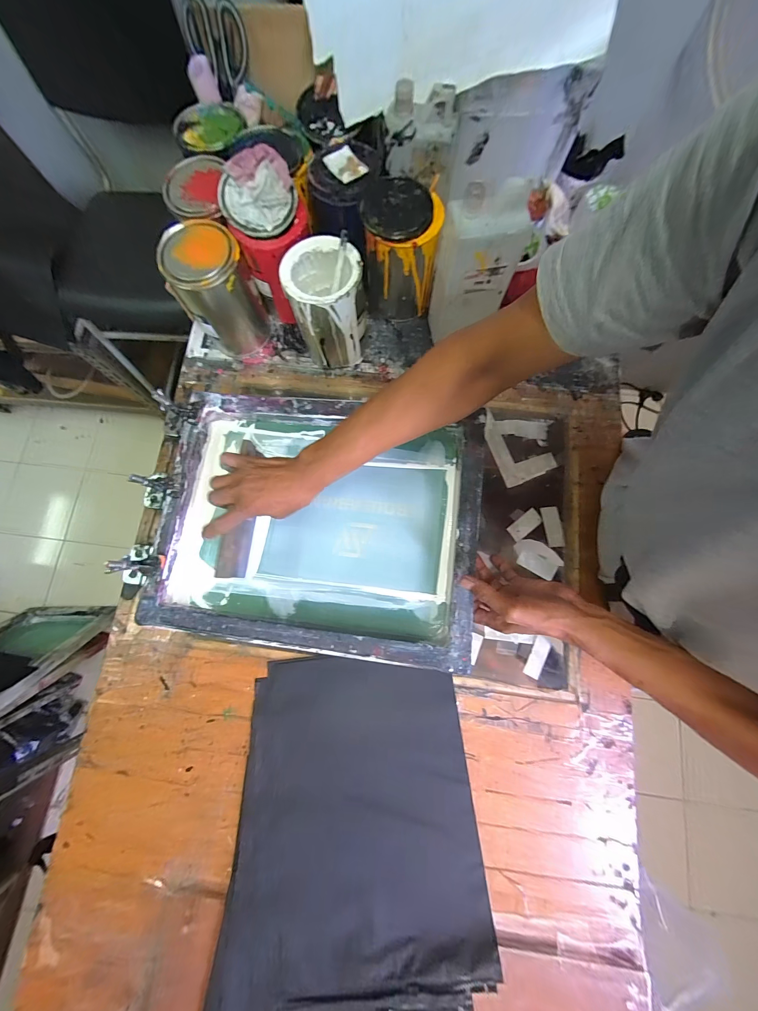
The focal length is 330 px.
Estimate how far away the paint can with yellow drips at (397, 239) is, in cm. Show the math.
Edges: (405, 177), (397, 321)
True span ≈ 23.5 cm
Span in the image = sqrt((405 - 397)^2 + (321 - 177)^2) = 144 px
Depth = focal length * true span / span in the image = 330 * 23.5 / 144 = 53.9 cm
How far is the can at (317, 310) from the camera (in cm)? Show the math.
Edges: (319, 235), (329, 370)
True span ≈ 21.2 cm
Span in the image = sqrt((329 - 319)^2 + (370 - 235)^2) = 135 px
Depth = focal length * true span / span in the image = 330 * 21.2 / 135 = 51.8 cm
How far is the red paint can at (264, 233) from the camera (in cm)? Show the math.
Edges: (221, 175), (295, 322)
True span ≈ 25.5 cm
Span in the image = sqrt((295 - 221)^2 + (322 - 175)^2) = 165 px
Depth = focal length * true span / span in the image = 330 * 25.5 / 165 = 51.0 cm
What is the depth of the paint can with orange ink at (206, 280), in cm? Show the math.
Edges: (184, 221), (242, 358)
True span ≈ 23.9 cm
Span in the image = sqrt((242 - 184)^2 + (358 - 221)^2) = 149 px
Depth = focal length * true span / span in the image = 330 * 23.9 / 149 = 52.9 cm
